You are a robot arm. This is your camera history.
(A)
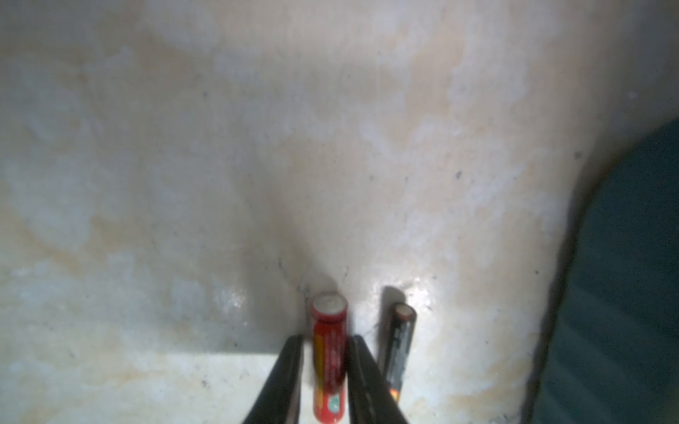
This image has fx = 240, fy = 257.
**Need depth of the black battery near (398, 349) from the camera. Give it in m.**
Roughly 0.090 metres from the viewpoint.

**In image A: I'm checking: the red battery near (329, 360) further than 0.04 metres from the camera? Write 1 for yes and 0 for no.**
1

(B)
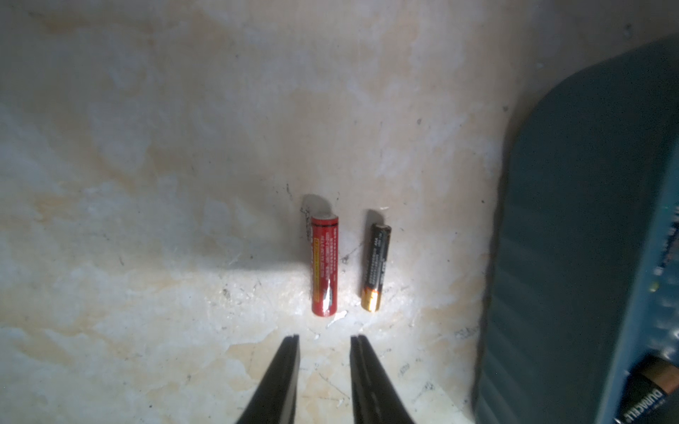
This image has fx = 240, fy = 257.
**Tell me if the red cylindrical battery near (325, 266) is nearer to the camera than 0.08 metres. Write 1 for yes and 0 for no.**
0

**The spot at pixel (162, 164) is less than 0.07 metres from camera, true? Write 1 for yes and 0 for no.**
0

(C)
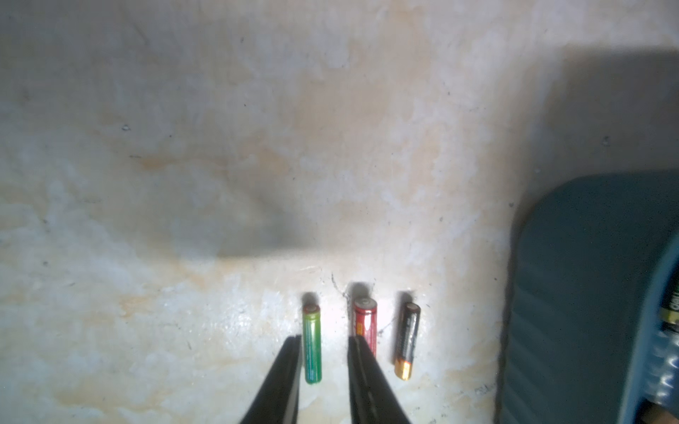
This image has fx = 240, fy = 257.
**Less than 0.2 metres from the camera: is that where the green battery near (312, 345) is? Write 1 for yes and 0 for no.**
1

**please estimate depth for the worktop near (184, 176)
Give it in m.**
Close to 0.119 metres.

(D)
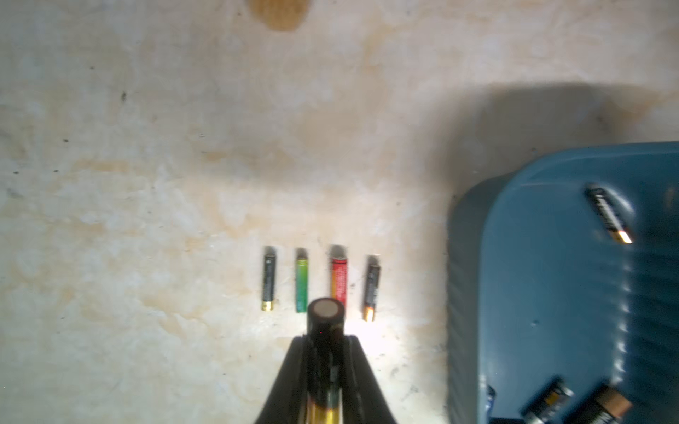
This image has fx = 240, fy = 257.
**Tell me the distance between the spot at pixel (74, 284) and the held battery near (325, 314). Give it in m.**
The distance is about 0.257 metres.

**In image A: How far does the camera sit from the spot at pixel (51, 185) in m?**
The camera is 0.076 metres from the spot at pixel (51, 185).

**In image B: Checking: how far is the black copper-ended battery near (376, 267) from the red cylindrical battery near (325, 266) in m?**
I get 0.026 metres.

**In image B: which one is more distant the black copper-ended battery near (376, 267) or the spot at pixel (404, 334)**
The spot at pixel (404, 334), by depth.

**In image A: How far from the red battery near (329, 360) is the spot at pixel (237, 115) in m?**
Around 0.083 metres.

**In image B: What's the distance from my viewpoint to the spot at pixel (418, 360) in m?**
It's roughly 0.145 metres from the lens.

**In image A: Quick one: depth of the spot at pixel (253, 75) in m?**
I'd say 0.072 metres.

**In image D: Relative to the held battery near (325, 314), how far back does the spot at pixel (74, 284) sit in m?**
It's 0.124 metres deeper.

